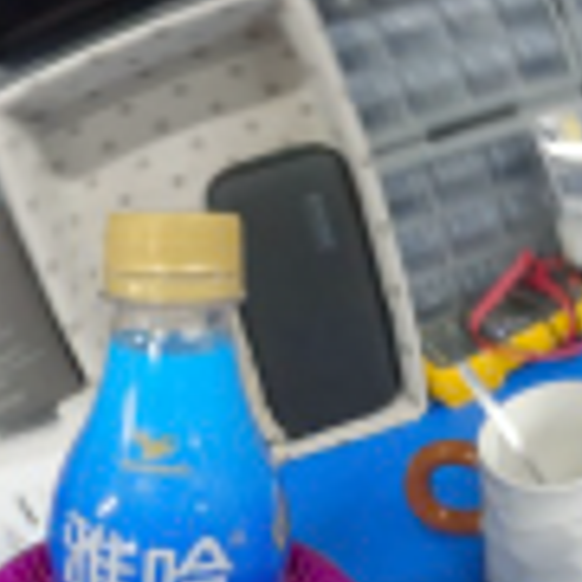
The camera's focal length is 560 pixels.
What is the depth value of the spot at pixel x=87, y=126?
approx. 43.3 cm
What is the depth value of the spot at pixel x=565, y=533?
approx. 21.0 cm
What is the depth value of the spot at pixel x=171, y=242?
approx. 9.9 cm
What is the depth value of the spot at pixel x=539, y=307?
approx. 45.4 cm
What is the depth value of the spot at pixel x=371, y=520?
approx. 34.9 cm
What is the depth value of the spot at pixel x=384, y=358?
approx. 43.6 cm
